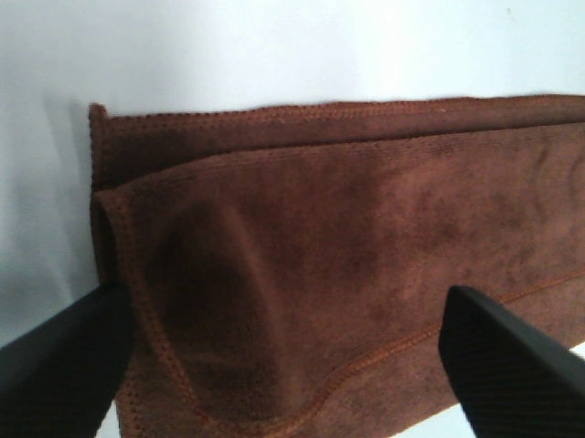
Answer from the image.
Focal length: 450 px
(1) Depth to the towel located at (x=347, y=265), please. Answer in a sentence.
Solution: From the lens, the towel located at (x=347, y=265) is about 170mm away.
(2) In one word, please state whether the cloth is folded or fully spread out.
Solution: Folded
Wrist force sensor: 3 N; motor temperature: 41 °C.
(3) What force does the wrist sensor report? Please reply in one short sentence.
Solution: The wrist sensor reports a force of 3 N.
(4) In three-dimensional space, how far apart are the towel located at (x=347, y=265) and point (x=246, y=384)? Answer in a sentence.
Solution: The segment joining the towel located at (x=347, y=265) and point (x=246, y=384) has a length of 55mm.
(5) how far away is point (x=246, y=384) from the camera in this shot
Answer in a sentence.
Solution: The scene depth at point (x=246, y=384) is 146mm.
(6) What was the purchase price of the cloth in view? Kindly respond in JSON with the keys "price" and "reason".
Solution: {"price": null, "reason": "The purchase price cannot be determined from the photo."}
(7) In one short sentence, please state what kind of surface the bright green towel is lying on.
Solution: The towel is brown rather than bright green, and it lies on a pale, whitish surface.
